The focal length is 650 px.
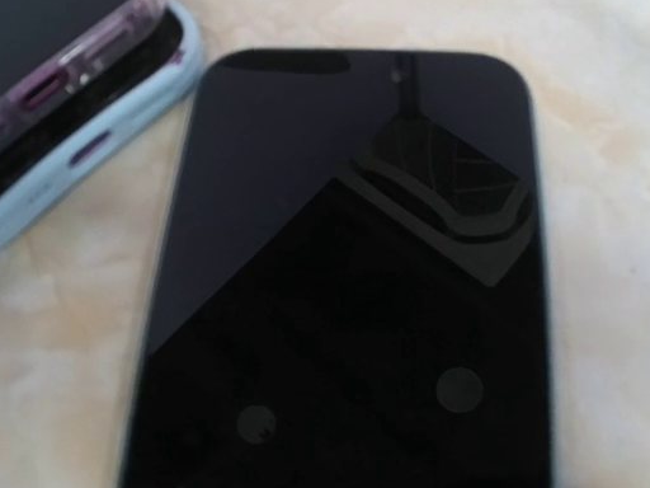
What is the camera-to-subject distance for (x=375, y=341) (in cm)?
10.9

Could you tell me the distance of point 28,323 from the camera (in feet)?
0.389

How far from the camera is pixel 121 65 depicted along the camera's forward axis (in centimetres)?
12.9

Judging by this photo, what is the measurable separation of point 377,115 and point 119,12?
0.057m

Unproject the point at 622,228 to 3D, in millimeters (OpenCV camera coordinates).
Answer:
(62, -3, 128)

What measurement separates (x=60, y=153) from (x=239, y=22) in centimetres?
5.7

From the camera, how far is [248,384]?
106 millimetres

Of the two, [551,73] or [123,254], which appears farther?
[551,73]

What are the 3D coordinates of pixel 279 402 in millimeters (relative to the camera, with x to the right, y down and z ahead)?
(-7, 26, 105)

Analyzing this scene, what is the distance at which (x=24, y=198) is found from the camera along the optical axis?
0.394 ft

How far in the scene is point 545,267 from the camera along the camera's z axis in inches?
4.50

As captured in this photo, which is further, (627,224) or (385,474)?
(627,224)

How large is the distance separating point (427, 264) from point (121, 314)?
2.28 inches

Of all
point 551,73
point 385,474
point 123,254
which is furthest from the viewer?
point 551,73

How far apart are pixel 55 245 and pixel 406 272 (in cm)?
7.1

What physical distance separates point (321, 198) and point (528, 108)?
4.7 cm

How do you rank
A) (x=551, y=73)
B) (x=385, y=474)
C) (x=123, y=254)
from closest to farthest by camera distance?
(x=385, y=474), (x=123, y=254), (x=551, y=73)

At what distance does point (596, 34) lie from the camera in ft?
0.497

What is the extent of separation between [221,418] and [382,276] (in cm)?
3.7

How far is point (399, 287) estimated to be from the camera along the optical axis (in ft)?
0.371

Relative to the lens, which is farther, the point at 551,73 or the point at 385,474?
the point at 551,73

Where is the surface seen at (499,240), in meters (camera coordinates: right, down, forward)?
(0.032, -0.001, 0.116)

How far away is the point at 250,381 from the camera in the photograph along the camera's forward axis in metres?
0.106
